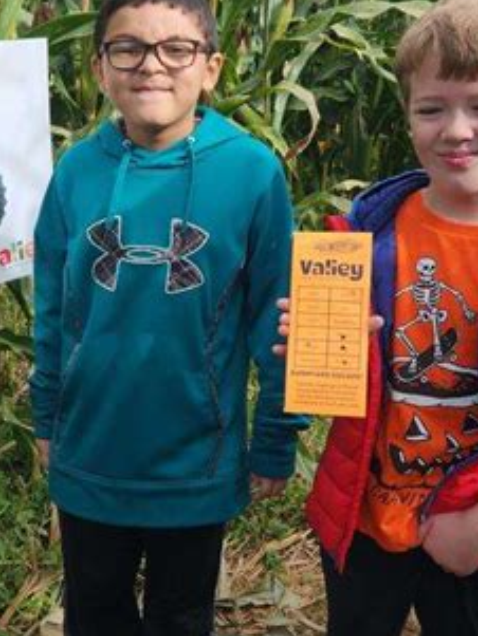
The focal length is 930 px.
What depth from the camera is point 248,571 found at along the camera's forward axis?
253 cm

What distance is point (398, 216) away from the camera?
4.59ft

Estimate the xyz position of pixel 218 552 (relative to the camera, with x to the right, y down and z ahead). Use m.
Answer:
(-0.04, 0.43, 1.71)

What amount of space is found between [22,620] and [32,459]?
464mm

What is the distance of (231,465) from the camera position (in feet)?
5.32

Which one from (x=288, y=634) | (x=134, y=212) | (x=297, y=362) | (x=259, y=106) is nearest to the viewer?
(x=297, y=362)

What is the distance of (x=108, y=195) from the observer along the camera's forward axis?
1555mm

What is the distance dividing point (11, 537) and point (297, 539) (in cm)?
80

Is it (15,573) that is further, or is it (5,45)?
(15,573)

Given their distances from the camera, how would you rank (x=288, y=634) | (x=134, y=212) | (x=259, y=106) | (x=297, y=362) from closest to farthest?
1. (x=297, y=362)
2. (x=134, y=212)
3. (x=288, y=634)
4. (x=259, y=106)

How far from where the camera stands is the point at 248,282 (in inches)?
63.1

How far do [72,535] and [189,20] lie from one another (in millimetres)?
924

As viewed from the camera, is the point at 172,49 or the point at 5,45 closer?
the point at 172,49

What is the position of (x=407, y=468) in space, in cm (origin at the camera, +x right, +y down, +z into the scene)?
(25, 22, 140)

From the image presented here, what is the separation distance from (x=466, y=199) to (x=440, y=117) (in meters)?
0.14

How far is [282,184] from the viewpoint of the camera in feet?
5.22

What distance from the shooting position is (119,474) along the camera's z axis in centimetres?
159

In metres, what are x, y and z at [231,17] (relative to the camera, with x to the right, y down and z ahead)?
(-0.02, -0.73, 2.23)

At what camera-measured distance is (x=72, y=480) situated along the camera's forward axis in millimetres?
1621

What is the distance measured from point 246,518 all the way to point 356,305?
5.17 ft

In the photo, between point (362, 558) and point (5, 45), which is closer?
point (362, 558)

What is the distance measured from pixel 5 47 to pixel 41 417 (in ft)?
2.39

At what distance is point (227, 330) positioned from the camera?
1598 millimetres
